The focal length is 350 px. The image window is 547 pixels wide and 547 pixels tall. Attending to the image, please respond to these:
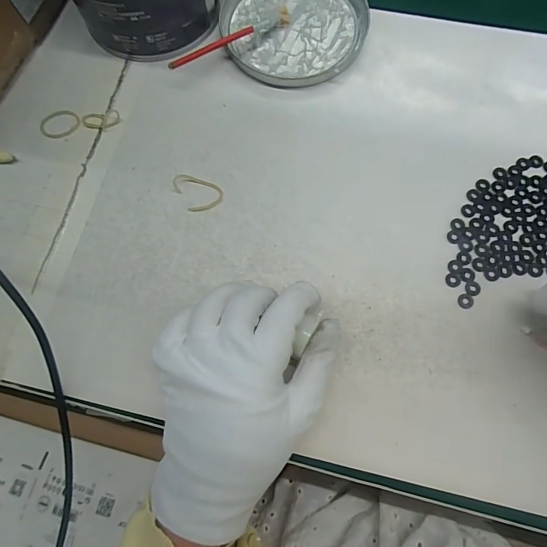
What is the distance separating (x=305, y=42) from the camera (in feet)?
1.04

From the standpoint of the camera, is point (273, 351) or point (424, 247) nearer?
point (273, 351)

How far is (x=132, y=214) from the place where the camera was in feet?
0.92

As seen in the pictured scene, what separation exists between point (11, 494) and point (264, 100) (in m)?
0.47

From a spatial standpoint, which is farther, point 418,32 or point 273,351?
point 418,32

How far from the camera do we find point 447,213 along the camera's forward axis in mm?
271

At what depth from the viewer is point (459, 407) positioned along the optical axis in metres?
0.23

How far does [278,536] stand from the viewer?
33.8 cm

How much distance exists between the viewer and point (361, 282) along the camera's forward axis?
0.851 feet

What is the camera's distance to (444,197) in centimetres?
27.4

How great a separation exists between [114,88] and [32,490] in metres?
0.41

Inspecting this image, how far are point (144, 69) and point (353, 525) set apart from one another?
458 millimetres

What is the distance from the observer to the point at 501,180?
0.907 ft

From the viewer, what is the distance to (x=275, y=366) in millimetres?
198

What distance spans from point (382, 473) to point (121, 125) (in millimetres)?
333

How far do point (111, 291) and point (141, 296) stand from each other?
23mm

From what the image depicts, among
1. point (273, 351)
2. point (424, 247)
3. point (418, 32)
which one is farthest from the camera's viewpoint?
point (418, 32)

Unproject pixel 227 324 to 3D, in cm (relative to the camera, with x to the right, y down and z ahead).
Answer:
(-2.7, 3.0, 21.0)

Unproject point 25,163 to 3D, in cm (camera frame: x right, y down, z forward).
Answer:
(-20.7, -9.2, 29.3)

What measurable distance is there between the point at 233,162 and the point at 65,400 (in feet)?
0.70

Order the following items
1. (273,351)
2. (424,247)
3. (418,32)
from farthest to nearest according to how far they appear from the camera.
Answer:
(418,32) > (424,247) > (273,351)

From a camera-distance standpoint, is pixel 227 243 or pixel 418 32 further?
pixel 418 32

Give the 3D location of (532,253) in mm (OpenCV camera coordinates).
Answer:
(191, -15, 261)
